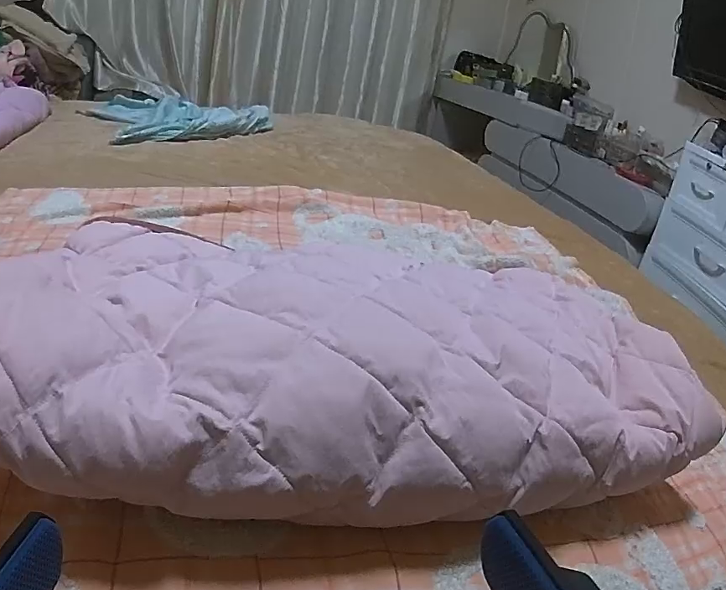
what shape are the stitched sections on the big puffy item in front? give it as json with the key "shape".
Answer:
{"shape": "diamond"}
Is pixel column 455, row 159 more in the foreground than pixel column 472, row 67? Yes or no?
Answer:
yes
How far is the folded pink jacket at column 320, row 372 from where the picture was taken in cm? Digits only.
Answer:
27.0
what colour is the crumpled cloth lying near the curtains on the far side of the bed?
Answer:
light blue
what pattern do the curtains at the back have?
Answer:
vertical stripes
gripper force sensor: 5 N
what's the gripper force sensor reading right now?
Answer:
5 N
